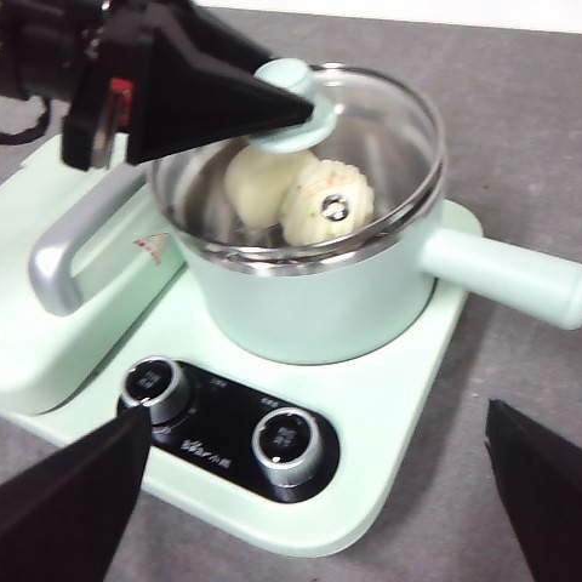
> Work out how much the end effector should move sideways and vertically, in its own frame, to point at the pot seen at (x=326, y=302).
right 0.5 centimetres and down 3.4 centimetres
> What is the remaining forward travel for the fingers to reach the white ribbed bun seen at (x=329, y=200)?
19.6 centimetres
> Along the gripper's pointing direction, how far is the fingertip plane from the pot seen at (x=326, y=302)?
15.2 centimetres
